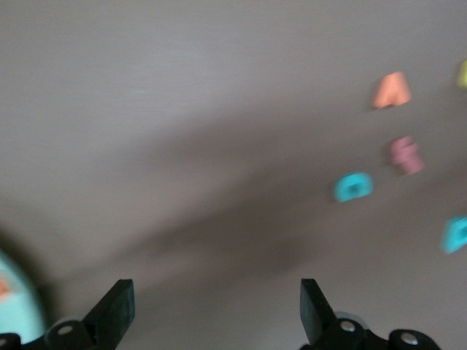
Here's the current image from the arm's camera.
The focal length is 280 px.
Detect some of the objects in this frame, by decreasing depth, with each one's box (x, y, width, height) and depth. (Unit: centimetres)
- blue letter: [334, 172, 39, 30], 23.3 cm
- pink letter: [390, 136, 34, 38], 22.9 cm
- light blue bowl: [0, 252, 46, 91], 20.7 cm

